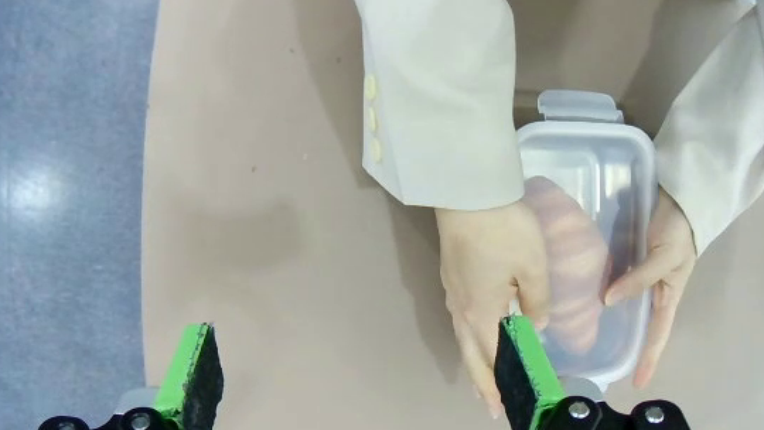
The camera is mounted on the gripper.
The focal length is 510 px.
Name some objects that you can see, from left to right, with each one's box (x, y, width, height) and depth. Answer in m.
- gray plastic container: [518, 91, 140, 299]; 0.382 m
- croissant: [523, 177, 88, 178]; 0.364 m

